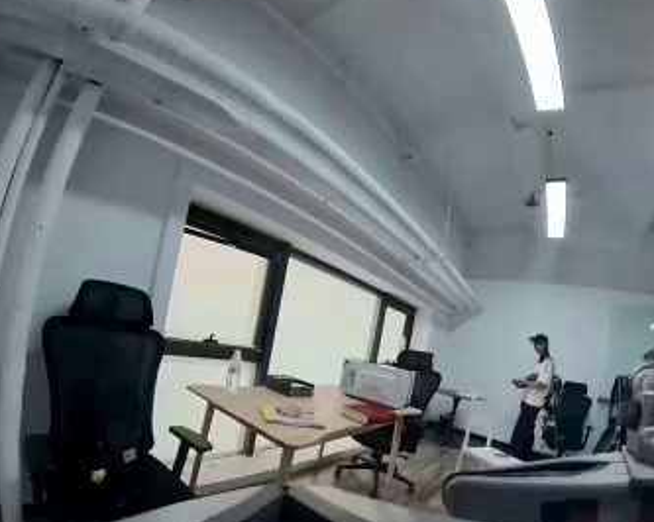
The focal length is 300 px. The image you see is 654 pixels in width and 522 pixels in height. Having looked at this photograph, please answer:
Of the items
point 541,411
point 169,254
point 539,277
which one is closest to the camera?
point 169,254

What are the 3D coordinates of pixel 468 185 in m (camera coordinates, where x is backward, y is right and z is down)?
(-3.671, 1.732, -0.977)

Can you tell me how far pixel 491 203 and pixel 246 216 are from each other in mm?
3393

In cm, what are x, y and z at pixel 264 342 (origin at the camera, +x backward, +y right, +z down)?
(-215.0, -47.6, 61.2)

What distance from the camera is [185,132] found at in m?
1.47

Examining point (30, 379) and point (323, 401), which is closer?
point (30, 379)

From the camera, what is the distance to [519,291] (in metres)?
4.35

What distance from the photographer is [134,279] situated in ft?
4.04

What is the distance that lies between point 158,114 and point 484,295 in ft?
15.84

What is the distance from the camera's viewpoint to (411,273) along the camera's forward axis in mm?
3483

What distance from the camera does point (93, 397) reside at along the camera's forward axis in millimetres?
863

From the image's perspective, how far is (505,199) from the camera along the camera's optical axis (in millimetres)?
3743

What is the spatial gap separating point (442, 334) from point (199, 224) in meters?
4.19

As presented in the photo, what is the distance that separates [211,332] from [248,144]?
4.016 feet

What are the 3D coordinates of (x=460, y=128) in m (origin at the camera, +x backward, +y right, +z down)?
(-2.801, 1.264, -1.292)

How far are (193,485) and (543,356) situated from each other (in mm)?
3965

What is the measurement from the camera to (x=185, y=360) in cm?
168.3

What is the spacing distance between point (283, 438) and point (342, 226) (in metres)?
1.85

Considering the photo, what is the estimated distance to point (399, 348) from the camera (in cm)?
407.4

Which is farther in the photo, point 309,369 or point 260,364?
point 309,369

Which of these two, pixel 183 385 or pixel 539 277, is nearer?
pixel 183 385

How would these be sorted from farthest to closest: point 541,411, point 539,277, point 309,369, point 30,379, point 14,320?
point 539,277 → point 541,411 → point 309,369 → point 30,379 → point 14,320

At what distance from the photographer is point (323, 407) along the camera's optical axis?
1471 mm
